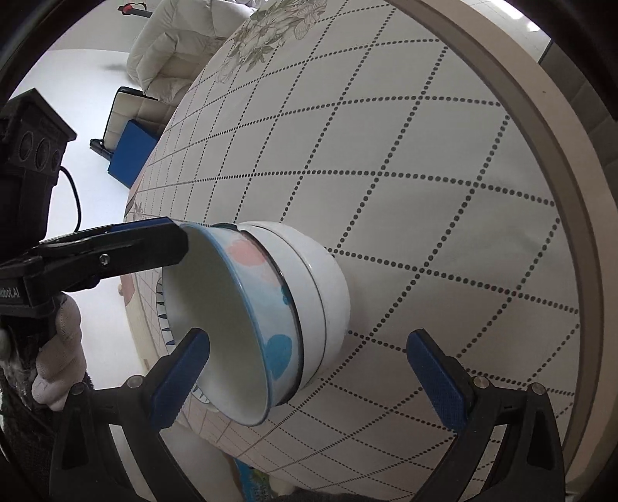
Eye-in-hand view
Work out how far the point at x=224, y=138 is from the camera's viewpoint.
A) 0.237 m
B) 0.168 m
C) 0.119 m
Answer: A) 0.237 m
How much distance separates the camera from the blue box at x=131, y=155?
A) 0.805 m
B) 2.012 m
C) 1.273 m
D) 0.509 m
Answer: A) 0.805 m
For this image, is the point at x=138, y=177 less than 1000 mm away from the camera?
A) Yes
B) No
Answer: A) Yes
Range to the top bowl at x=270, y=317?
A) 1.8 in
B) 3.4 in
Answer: B) 3.4 in
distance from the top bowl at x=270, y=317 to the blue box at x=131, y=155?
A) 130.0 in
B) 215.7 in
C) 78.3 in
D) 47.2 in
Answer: D) 47.2 in
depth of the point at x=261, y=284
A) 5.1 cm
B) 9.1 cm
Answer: B) 9.1 cm
